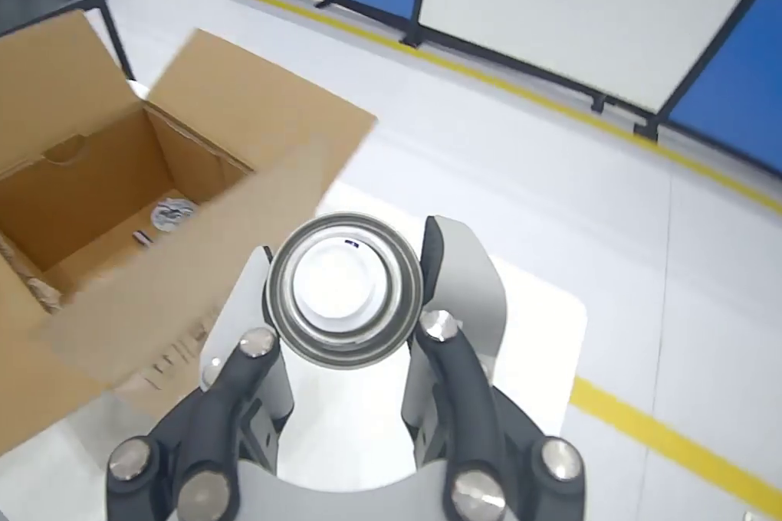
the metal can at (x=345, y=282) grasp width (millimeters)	40
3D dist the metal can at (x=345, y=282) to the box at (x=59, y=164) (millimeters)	502
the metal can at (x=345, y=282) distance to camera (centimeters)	9.1
